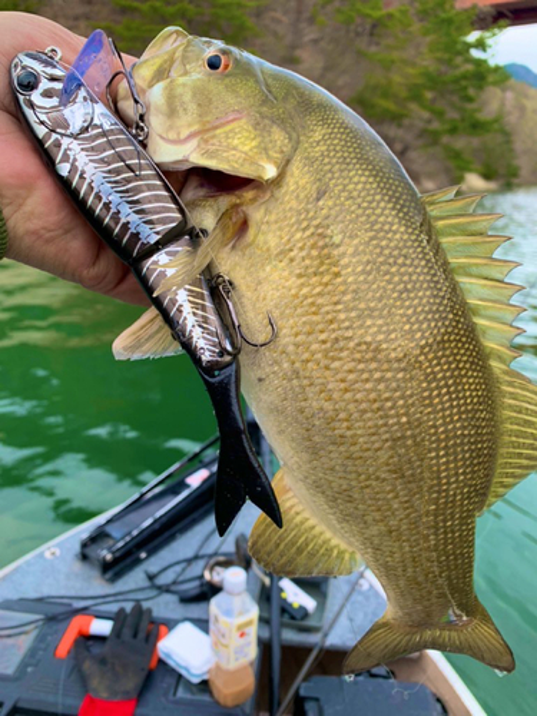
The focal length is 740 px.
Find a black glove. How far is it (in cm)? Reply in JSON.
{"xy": [119, 658], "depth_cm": 108.2}
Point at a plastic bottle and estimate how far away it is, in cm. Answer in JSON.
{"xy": [234, 640], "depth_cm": 99.4}
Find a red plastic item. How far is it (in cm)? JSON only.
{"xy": [86, 630], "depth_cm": 114.6}
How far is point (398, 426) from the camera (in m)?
0.659
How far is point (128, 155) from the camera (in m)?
0.618
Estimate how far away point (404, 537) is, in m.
0.700
